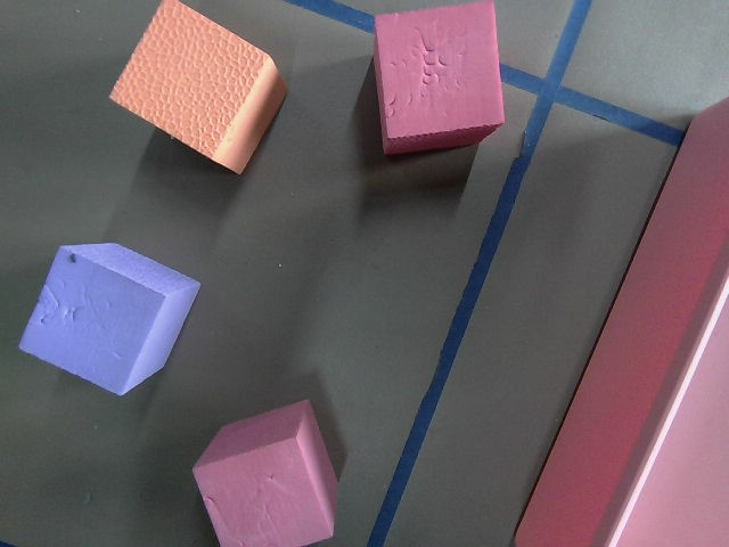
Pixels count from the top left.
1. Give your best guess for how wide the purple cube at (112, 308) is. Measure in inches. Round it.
About 3 in across.
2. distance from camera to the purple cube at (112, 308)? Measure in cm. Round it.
The camera is 27 cm from the purple cube at (112, 308).
